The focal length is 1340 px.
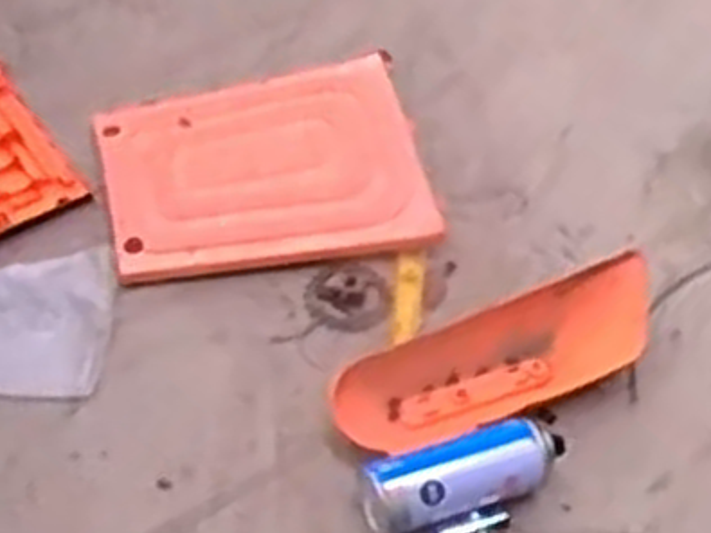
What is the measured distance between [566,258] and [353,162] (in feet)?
0.82

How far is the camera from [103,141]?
1.44 m

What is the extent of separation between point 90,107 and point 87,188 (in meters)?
0.15

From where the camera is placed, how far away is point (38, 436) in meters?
1.24

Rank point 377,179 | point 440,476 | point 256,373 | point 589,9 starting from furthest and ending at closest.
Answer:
1. point 589,9
2. point 377,179
3. point 256,373
4. point 440,476

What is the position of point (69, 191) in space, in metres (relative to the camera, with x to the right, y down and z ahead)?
(-0.300, -0.078, 1.394)

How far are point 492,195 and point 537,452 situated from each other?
1.251 ft

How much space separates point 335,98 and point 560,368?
0.42 m

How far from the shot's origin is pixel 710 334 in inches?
55.46

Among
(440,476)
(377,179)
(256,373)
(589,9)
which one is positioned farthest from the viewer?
(589,9)

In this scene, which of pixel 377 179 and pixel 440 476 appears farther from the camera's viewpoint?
pixel 377 179

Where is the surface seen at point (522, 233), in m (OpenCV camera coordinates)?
(0.180, -0.036, 1.457)

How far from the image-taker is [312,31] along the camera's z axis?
1658 millimetres

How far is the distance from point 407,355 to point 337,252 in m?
0.15

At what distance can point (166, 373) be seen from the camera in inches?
50.83

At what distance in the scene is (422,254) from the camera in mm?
1424

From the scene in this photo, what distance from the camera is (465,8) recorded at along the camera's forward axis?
1.68 m

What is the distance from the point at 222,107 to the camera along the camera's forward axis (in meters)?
1.51

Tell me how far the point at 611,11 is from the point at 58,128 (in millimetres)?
693

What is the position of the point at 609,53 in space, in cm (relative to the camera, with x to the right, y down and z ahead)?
(30.2, -25.4, 162.3)

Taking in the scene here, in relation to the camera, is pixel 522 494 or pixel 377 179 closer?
pixel 522 494

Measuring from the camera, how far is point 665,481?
50.25 inches

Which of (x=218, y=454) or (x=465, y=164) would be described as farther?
(x=465, y=164)
